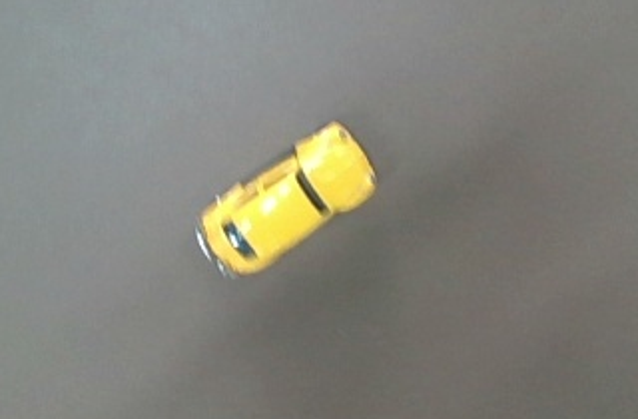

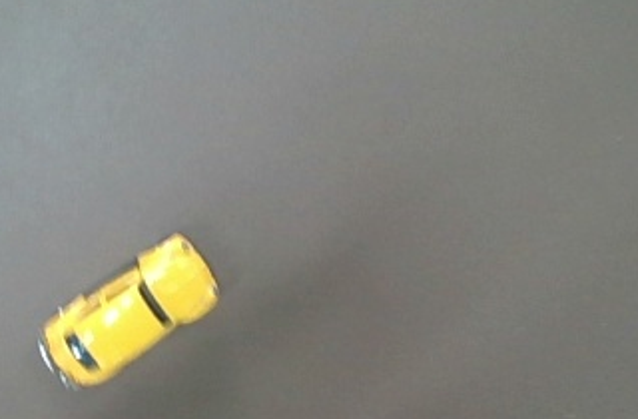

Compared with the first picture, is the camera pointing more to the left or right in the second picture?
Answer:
Right.
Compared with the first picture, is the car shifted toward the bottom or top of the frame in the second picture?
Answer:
Bottom.
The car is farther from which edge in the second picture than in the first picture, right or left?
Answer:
Right.
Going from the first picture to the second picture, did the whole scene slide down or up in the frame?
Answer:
Down.
